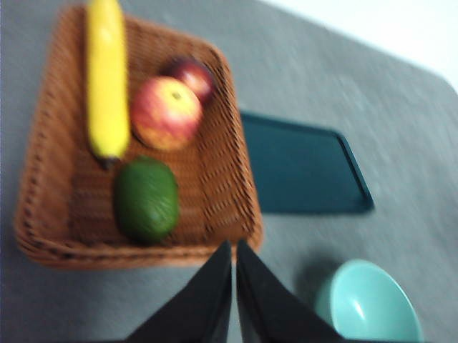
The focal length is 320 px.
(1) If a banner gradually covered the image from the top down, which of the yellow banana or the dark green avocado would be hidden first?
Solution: the yellow banana
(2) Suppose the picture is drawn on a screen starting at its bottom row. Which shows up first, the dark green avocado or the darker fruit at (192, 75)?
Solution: the dark green avocado
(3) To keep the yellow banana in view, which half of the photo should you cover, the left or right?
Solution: right
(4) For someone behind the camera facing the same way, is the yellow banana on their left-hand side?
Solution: yes
